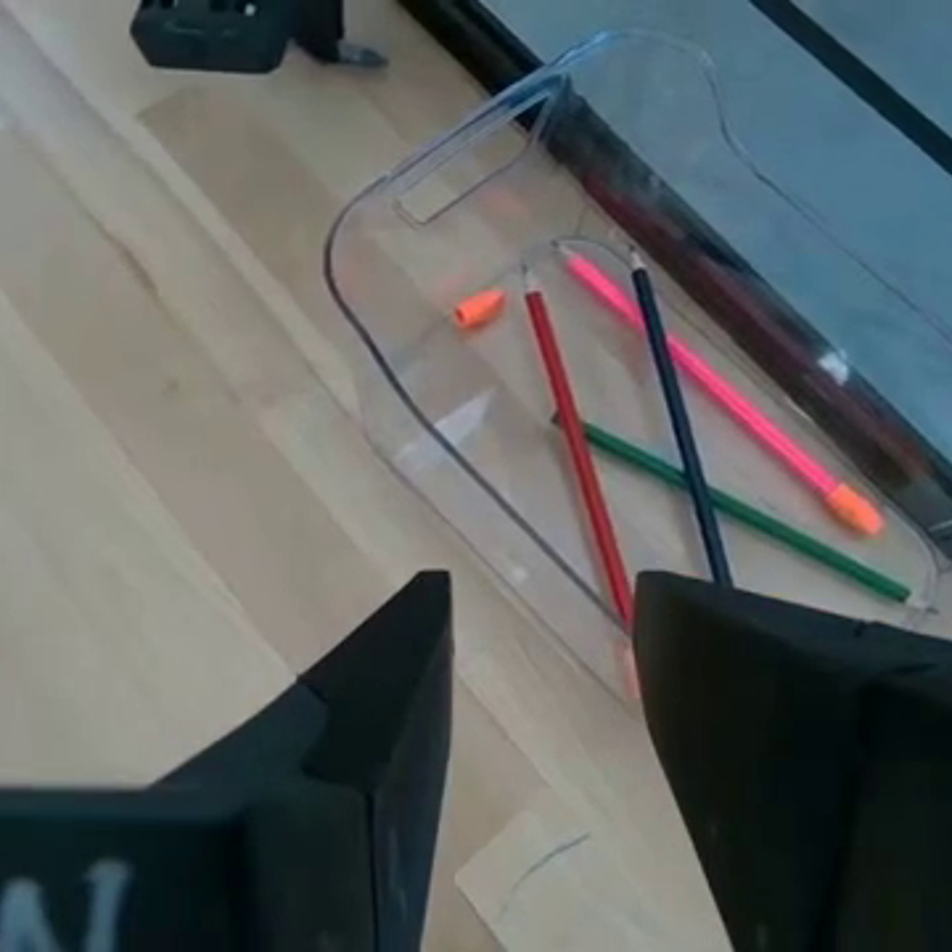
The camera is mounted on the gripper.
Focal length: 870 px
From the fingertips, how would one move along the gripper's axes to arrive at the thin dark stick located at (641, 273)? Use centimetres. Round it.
right 7 cm, up 0 cm, forward 29 cm
